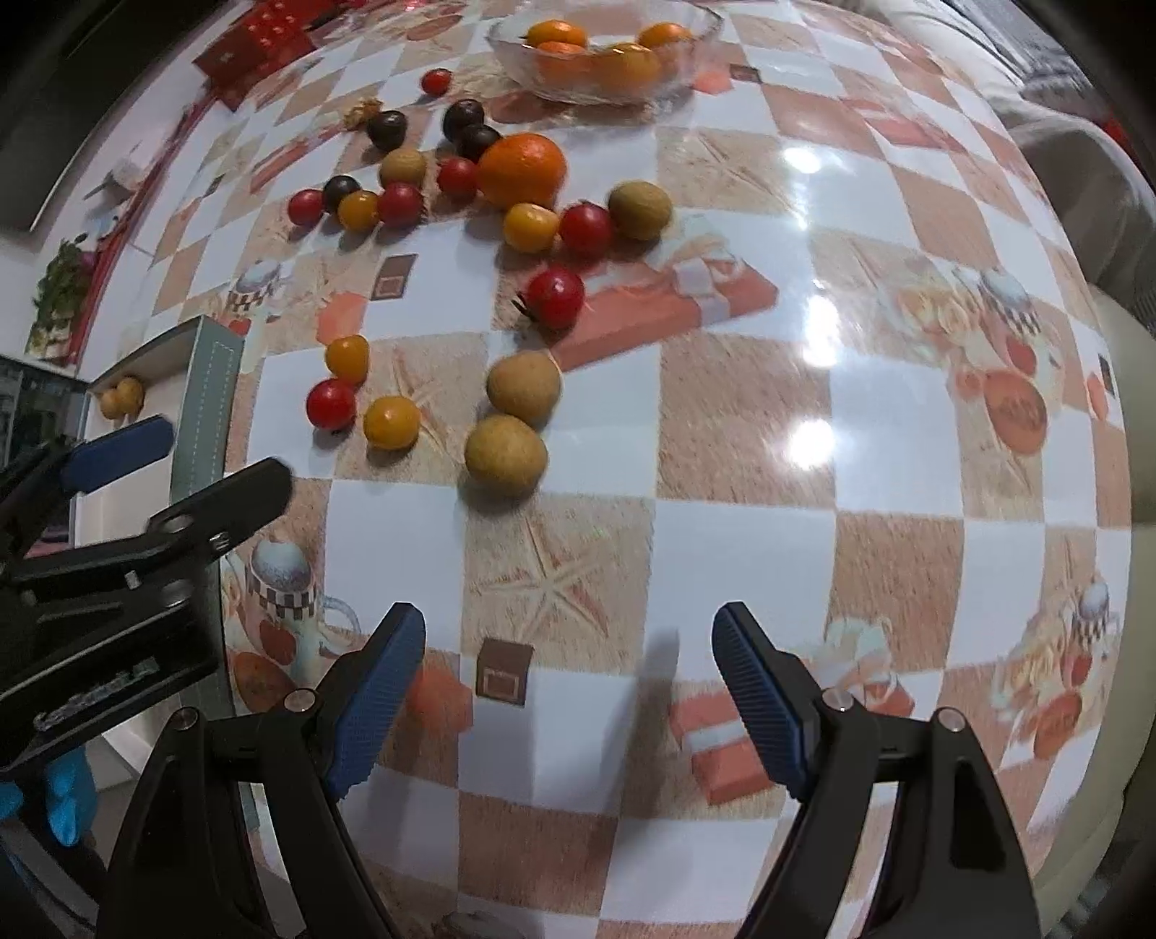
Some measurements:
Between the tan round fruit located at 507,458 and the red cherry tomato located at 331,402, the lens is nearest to the tan round fruit.
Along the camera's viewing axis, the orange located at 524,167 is 144mm out.
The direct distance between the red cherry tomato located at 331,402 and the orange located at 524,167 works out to 123mm.
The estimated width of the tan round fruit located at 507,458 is 26mm.
